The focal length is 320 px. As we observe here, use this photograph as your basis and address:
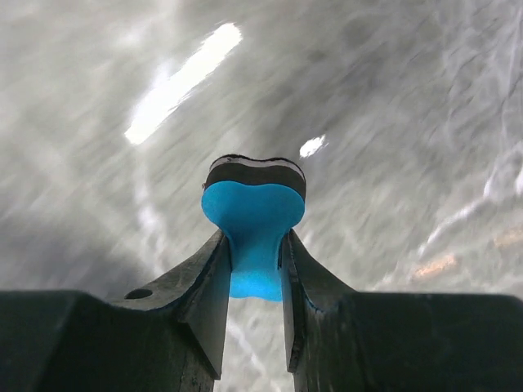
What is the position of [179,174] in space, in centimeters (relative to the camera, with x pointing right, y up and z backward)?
(-5.1, 1.2, -18.8)

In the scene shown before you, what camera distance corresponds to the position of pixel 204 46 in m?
0.144

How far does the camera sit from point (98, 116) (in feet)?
0.559

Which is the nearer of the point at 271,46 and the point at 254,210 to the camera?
the point at 254,210

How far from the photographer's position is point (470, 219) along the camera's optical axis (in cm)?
18.7

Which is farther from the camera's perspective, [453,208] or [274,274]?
[453,208]

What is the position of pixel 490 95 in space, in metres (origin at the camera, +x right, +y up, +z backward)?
(0.101, 0.045, -0.144)

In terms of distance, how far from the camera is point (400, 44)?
0.136 metres

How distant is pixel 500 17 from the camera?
12.6cm

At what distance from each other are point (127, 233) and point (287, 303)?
164mm

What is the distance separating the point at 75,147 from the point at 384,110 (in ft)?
0.558

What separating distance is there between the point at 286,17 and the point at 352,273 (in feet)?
0.543

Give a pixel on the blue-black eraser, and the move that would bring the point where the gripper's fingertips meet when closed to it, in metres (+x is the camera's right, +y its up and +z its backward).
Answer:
(253, 214), offset (0.000, 0.011, 0.028)

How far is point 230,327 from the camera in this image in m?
0.281

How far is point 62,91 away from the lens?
6.45 inches

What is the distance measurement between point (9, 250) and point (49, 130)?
0.438ft

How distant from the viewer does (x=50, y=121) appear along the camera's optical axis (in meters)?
0.175
